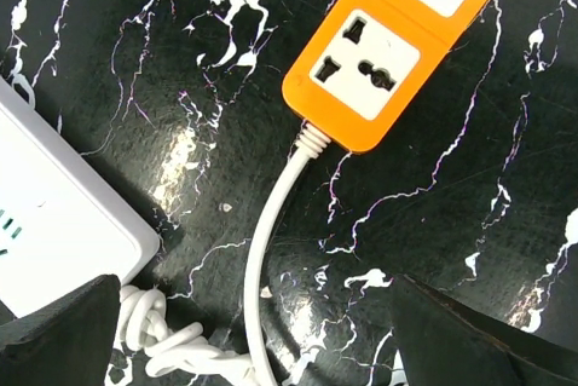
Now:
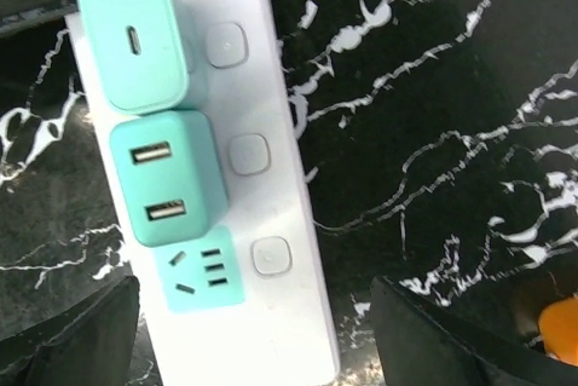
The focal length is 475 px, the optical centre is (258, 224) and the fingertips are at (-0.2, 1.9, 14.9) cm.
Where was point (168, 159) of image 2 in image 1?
out of view
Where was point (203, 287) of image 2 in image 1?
[10, 242]
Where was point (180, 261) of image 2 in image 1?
out of view
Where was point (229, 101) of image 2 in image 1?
out of view
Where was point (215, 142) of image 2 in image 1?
out of view
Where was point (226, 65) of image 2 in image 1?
out of view
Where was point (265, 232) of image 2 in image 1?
[20, 176]
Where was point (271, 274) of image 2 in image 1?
[42, 202]
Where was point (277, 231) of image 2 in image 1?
[26, 169]
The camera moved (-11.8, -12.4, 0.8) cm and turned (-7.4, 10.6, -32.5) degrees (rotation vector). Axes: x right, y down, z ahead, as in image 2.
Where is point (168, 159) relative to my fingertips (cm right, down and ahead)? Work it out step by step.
In image 1: out of view, so can't triangulate
Depth ≈ 14.2 cm
Right of the camera = (x - centre x) × depth / focal length = (168 - 258) × 14.2 / 475 = -2.7 cm
Down from the camera = (y - centre y) × depth / focal length = (159 - 224) × 14.2 / 475 = -1.9 cm
From the fingertips = (right, down, depth) - fingertips = (-2.7, -1.9, 14.2) - (-0.2, 1.9, 14.9) = (-2.5, -3.8, -0.7) cm
Between the fingers? no
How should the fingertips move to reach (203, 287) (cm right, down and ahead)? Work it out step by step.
In image 1: (10, 242)
Lens distortion: small
With the camera's turn undone = (10, 242) rotated by (7.4, -10.6, 32.5) degrees = (-65, -2)
Shift in y = -2 - 287 = -289 px
Pixels from centre = -2 - 224 = -226 px
Depth = (focal length × move down - pixels from centre × move ahead) / shift = (475 × (-12.4) - (-226) × 0.8) / (-289) = (-5890 - (-180.8)) / (-289) = -5709.2 / (-289) = 19.8 cm
Right of the camera = (x - centre x) × depth / focal length = (203 - 258) × 19.8 / 475 = -2.3 cm
Down from the camera = (y - centre y) × depth / focal length = (287 - 224) × 19.8 / 475 = 2.6 cm
From the fingertips = (right, down, depth) - fingertips = (-2.3, 2.6, 19.8) - (-0.2, 1.9, 14.9) = (-2.1, 0.7, 4.9) cm
Between the fingers? no
